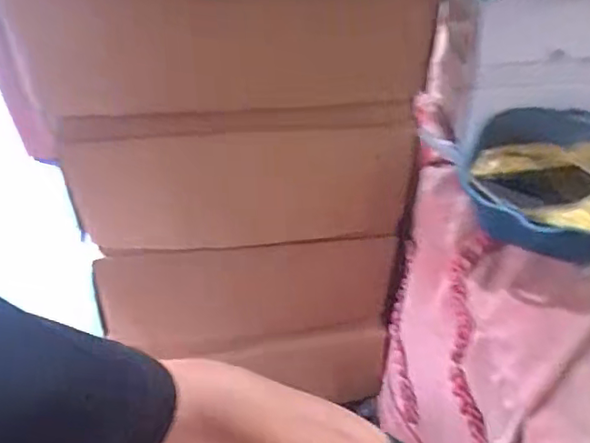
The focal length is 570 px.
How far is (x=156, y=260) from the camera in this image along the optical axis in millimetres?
724

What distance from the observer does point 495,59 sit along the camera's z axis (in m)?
0.599

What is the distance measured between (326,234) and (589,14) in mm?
376

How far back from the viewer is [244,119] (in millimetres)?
598

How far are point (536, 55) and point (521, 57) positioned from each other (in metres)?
0.016

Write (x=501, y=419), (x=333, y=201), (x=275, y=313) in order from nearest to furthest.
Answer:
(x=501, y=419), (x=333, y=201), (x=275, y=313)

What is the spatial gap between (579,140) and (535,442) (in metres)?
0.345

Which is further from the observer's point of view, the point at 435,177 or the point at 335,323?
the point at 335,323

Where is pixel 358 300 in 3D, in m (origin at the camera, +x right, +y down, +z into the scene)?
(0.093, 0.115, 0.822)

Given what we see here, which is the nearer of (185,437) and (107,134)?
(185,437)

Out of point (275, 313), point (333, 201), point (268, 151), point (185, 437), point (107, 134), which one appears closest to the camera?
point (185, 437)

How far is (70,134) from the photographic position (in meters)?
0.577

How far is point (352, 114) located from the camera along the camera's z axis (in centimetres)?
60.5

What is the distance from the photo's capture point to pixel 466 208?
2.136ft

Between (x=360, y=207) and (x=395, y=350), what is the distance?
0.664ft

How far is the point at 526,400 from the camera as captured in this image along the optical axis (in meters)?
0.475

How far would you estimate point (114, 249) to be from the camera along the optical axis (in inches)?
26.90

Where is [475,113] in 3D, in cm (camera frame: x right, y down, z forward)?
(21.3, -12.7, 66.7)

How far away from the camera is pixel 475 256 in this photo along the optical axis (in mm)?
588

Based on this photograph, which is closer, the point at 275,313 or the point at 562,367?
the point at 562,367

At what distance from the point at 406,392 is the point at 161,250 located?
369mm

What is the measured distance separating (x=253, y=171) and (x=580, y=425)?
41.5 centimetres

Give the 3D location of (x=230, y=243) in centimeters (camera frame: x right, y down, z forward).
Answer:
(-7.8, 2.7, 70.5)
